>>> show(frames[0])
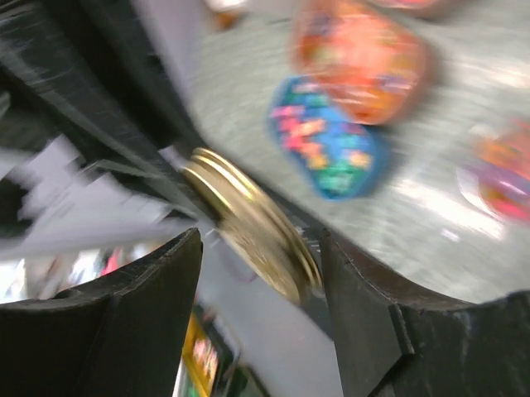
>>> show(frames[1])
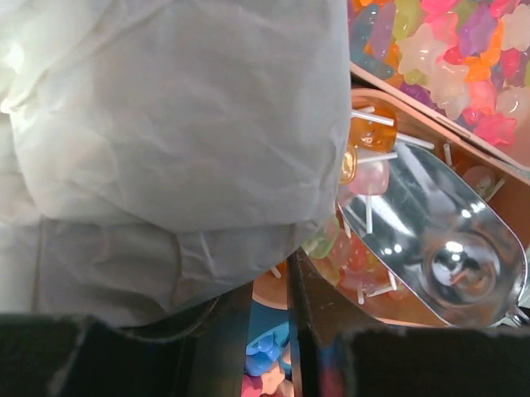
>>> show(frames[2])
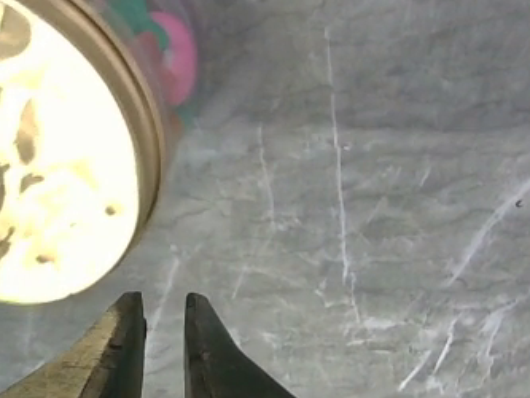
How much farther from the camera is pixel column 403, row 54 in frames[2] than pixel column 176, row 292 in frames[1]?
0.110 m
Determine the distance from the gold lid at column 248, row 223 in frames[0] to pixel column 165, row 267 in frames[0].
around 0.053 m
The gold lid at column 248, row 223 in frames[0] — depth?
around 0.147 m
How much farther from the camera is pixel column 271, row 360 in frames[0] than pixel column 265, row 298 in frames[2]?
0.360 m
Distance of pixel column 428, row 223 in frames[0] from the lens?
around 0.354 m
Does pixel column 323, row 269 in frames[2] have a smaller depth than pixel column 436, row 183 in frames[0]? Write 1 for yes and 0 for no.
1
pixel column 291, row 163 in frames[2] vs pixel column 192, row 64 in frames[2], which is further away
pixel column 291, row 163 in frames[2]
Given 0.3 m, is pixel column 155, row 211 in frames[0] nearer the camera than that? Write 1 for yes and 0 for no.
0
